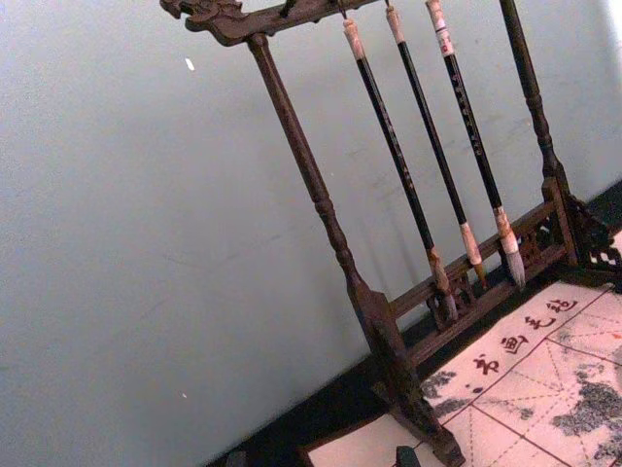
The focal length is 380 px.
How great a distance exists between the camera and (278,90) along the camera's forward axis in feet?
0.77

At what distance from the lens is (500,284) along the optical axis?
1.063 feet

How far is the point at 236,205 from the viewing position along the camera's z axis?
36.7 cm

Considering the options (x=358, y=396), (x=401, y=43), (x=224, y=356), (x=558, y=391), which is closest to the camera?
(x=558, y=391)

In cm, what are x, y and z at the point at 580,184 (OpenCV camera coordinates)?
(37.5, -6.1, 53.1)

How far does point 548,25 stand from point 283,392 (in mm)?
544

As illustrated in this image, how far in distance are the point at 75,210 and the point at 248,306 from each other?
0.18m

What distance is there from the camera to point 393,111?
0.41 meters

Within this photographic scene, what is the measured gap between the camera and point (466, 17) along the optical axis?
431mm

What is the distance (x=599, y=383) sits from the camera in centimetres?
26.2

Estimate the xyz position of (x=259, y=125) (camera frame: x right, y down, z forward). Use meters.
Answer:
(-0.051, -0.097, 0.366)

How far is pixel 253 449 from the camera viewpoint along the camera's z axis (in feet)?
1.05

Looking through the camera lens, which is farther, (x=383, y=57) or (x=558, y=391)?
(x=383, y=57)

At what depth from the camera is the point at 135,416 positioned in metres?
0.36

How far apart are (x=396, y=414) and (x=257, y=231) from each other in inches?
8.03

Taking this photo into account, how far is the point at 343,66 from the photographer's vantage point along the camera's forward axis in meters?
0.39

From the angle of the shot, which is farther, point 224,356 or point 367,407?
point 224,356

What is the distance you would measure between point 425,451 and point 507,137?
37.9cm

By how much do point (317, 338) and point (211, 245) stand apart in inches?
6.04

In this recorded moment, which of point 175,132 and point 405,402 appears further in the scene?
point 175,132

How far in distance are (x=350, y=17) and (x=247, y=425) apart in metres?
0.43

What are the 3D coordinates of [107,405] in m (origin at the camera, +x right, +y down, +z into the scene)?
(-0.189, 0.163, 0.349)

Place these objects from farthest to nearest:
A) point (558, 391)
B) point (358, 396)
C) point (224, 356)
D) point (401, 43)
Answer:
point (224, 356) > point (358, 396) > point (401, 43) > point (558, 391)
